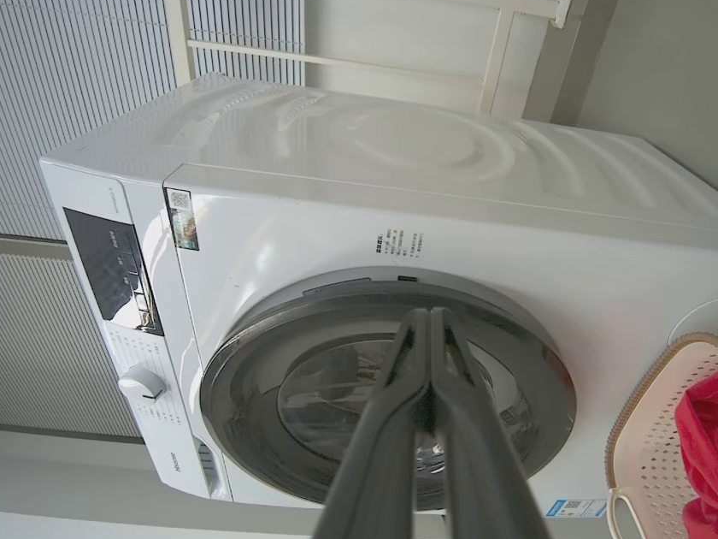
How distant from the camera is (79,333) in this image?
1761mm

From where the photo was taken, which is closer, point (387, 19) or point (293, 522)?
point (387, 19)

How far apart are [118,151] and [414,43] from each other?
33.72 inches

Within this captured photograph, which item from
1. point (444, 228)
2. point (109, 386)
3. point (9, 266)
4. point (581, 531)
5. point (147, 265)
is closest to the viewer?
point (444, 228)

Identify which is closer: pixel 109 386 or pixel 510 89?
pixel 510 89

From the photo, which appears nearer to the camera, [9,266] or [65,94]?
[65,94]

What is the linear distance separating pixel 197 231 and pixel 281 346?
0.486 ft

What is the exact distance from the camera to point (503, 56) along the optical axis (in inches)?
38.51

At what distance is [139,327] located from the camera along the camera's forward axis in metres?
0.54

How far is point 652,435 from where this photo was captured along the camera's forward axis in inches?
20.30

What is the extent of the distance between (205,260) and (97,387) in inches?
73.09

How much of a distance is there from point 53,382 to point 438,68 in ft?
6.64

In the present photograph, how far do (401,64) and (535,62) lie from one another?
0.36 m

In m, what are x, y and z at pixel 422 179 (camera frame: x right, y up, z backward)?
(0.069, 0.100, -0.458)

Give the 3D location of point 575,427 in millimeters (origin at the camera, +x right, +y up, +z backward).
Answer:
(302, -222, -563)

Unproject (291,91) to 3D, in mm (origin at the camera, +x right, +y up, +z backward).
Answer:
(-112, 292, -696)

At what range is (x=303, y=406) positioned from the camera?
0.59m

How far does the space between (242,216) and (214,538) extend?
1833 millimetres

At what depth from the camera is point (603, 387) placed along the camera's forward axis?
20.10 inches

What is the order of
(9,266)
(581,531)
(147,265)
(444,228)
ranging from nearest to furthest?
(444,228) < (147,265) < (581,531) < (9,266)

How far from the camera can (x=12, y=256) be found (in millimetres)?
1568

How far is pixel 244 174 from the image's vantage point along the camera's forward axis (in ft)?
1.45

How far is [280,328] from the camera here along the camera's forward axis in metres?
0.44
